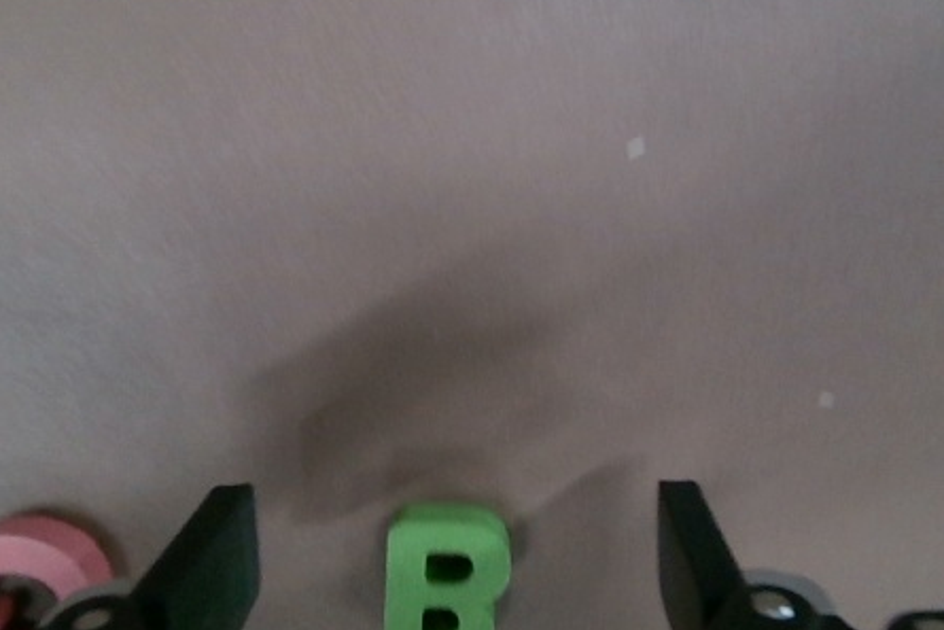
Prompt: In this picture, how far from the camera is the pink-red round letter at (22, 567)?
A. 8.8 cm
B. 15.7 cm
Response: B

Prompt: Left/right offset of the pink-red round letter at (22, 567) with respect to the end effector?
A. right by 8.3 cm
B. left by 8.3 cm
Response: B

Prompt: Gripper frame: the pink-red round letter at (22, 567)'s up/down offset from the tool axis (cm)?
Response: Down by 0.8 cm

